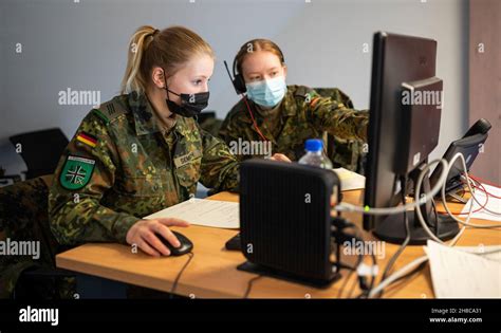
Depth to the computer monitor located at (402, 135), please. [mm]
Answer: Roughly 1869 millimeters.
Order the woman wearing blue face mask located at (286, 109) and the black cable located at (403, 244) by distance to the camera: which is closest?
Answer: The black cable.
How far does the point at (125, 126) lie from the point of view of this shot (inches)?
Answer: Roughly 94.6 inches.
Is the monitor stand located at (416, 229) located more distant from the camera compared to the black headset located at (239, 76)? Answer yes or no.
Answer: No.
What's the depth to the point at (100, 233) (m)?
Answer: Roughly 2.129 meters.
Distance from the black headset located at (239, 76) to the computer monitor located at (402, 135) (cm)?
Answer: Roughly 133.9 centimeters.
